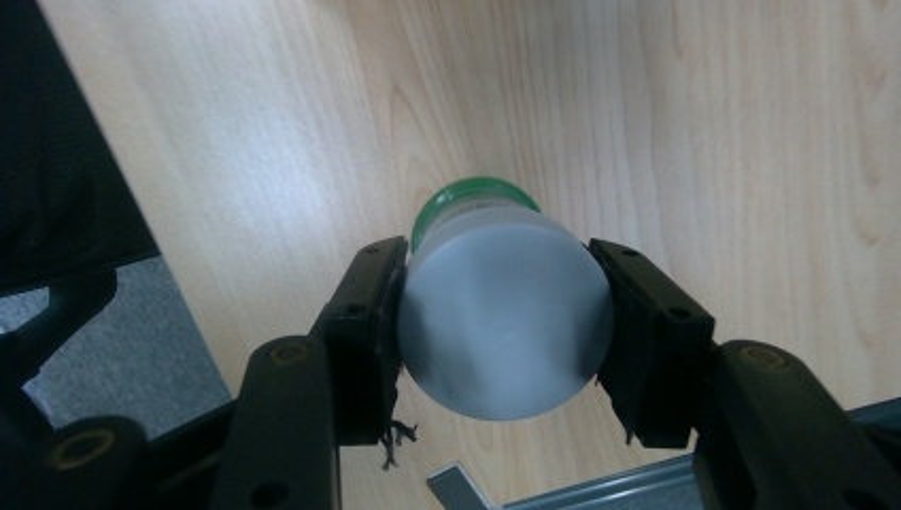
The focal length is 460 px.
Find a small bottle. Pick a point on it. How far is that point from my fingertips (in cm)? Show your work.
Where the fingertips would meet: at (486, 290), depth ≈ 11.2 cm
Small bottle: at (504, 315), depth ≈ 8.4 cm
Ahead = object depth - fingertip depth = 8.4 - 11.2 = -2.8 cm
Right of the fingertips ≈ 0.1 cm
Down from the fingertips ≈ 0.3 cm
Straight-line distance = √(ahead² + right² + down²) = √((-2.8)² + 0.1² + 0.3²) = 2.8 cm
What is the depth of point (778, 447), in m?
0.054
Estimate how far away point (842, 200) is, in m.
0.232
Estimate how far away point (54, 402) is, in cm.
89.2
